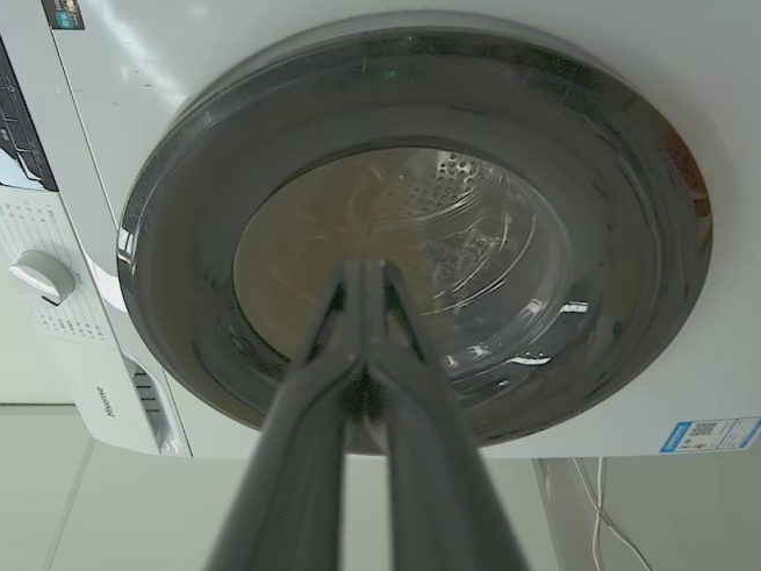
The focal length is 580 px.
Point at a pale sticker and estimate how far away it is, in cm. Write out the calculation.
Location: (700, 435)
Edge pixels: (668, 438), (758, 432)
Apparent span = √((758 - 668)² + (438 - 432)²) = 90 px
True span ≈ 11.3 cm
Depth = focal length × true span / apparent span = 580 × 11.3 / 90 = 72.8 cm
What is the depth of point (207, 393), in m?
0.58
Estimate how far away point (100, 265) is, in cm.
53.1
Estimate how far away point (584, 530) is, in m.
1.34
